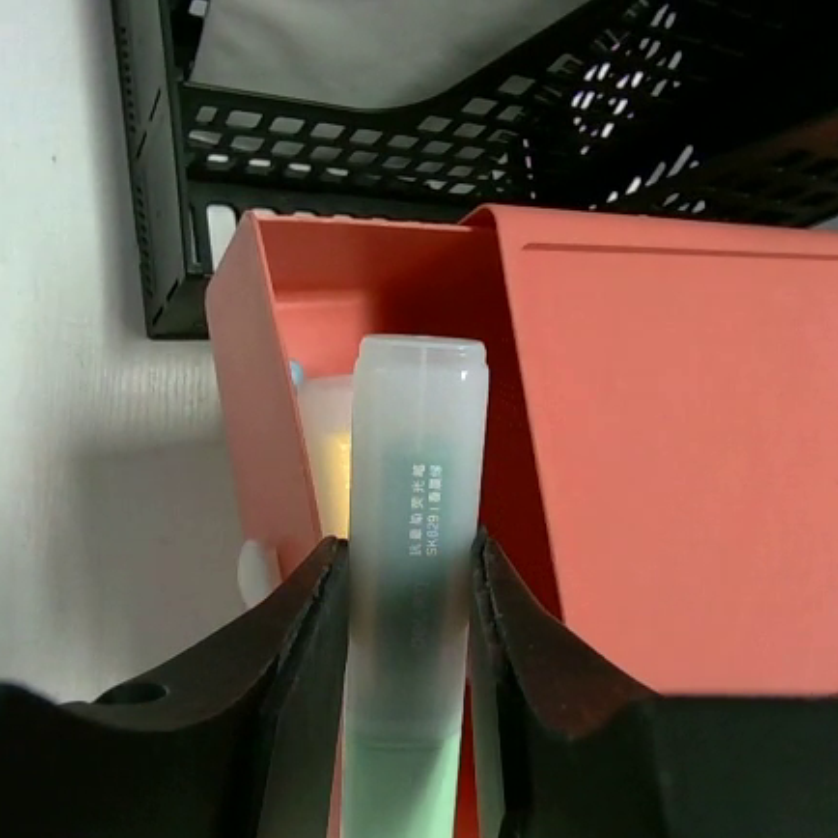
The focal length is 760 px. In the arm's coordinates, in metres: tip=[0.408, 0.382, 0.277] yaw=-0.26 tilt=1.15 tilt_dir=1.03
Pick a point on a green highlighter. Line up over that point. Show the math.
Green highlighter: at (414, 464)
Going straight down, the gripper lands at: (410, 556)
Offset right in the picture ≈ -0.011 m
Offset up in the picture ≈ 0.014 m
Picture right, in the arm's axes = (cos(yaw), sin(yaw)) = (cos(-0.26), sin(-0.26)) = (0.966, -0.257)
Picture up, in the arm's axes = (-sin(yaw), cos(yaw)) = (0.257, 0.966)
Move = offset right * picture right + offset up * picture up = -0.011 * (0.966, -0.257) + 0.014 * (0.257, 0.966) = (-0.007, 0.016) m
New position = tip + move = (0.408, 0.382) + (-0.007, 0.016) = (0.401, 0.398) m
Distance to move = sqrt((-0.007)^2 + 0.016^2) = 0.017 m
Already lined up (within 0.02 m)? 0.017 < 0.02, so yes
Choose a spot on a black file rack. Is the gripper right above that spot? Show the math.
Black file rack: at (597, 97)
Going straight down, the gripper lands at: (410, 556)
Offset right in the picture ≈ 0.173 m
Offset up in the picture ≈ 0.251 m
Picture right, in the arm's axes = (cos(yaw), sin(yaw)) = (cos(-0.26), sin(-0.26)) = (0.966, -0.257)
Picture up, in the arm's axes = (-sin(yaw), cos(yaw)) = (0.257, 0.966)
Move = offset right * picture right + offset up * picture up = 0.173 * (0.966, -0.257) + 0.251 * (0.257, 0.966) = (0.232, 0.198) m
New position = tip + move = (0.408, 0.382) + (0.232, 0.198) = (0.640, 0.580) m
Distance to move = sqrt(0.232^2 + 0.198^2) = 0.305 m
Lined up (within 0.02 m)? 0.305 >= 0.02, so no
